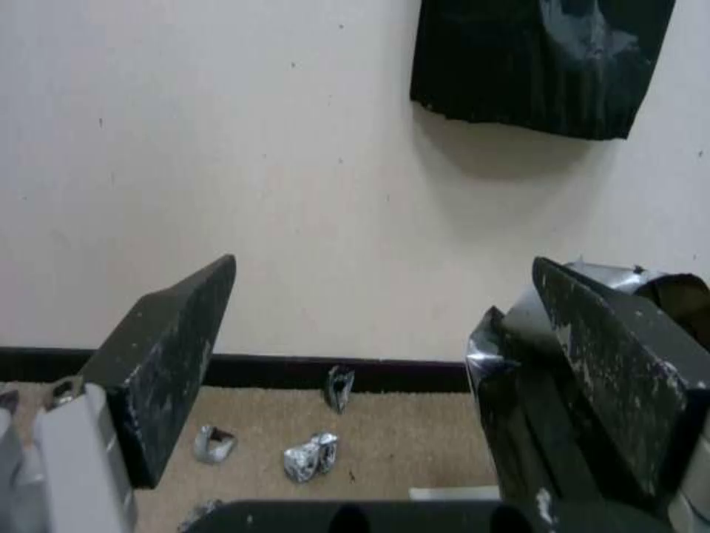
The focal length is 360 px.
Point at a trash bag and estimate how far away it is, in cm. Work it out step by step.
Location: (563, 67)
Edges: (413, 69), (653, 69)
Size in pixels = 653 - 413 = 240 px
Actual size: about 30.6 cm
Depth = focal length * actual size / size in pixels = 360 * 30.6 / 240 = 45.9 cm
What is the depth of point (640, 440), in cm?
8.0
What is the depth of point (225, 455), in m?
0.57
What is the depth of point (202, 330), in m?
0.10
